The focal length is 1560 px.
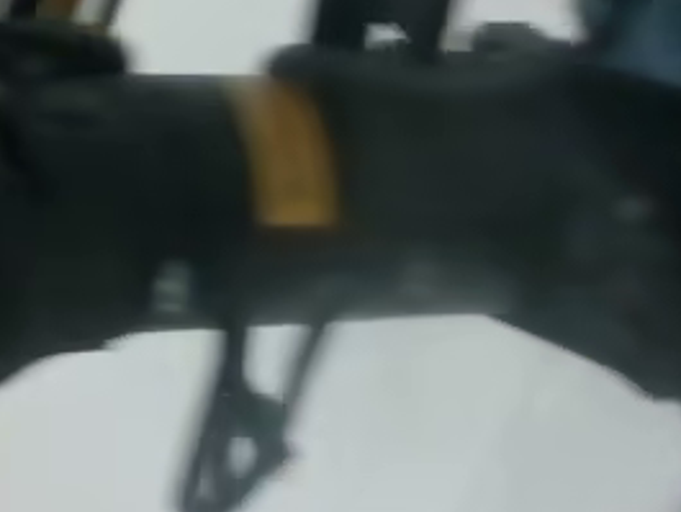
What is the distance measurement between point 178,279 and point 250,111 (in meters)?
0.040

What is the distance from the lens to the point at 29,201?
316 mm

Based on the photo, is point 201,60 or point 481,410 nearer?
point 481,410

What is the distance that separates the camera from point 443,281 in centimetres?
35.2

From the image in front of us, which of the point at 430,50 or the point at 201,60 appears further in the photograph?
the point at 201,60

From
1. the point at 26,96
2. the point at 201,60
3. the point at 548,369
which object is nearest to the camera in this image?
the point at 26,96

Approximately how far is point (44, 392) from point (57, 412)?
0.089 ft

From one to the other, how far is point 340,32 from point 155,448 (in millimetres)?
339

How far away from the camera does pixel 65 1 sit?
3.593 m

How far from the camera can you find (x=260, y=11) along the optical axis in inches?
28.74

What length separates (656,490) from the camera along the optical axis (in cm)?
45.0

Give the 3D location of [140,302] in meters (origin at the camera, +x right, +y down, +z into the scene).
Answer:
(-0.043, 0.010, 0.333)

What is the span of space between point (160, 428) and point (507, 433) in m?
0.231

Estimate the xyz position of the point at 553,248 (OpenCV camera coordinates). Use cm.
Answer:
(4.7, -0.2, 34.9)

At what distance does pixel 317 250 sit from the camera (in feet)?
1.116

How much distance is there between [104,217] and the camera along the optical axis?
0.322 m

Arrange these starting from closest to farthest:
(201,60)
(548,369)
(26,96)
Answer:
(26,96) → (548,369) → (201,60)

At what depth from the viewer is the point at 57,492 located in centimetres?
76.8

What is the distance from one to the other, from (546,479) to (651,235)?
0.163 metres

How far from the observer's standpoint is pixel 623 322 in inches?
13.95

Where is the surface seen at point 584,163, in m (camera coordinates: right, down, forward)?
(0.053, -0.020, 0.347)

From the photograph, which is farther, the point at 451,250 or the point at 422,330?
the point at 422,330

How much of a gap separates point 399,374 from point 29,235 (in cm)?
26.7
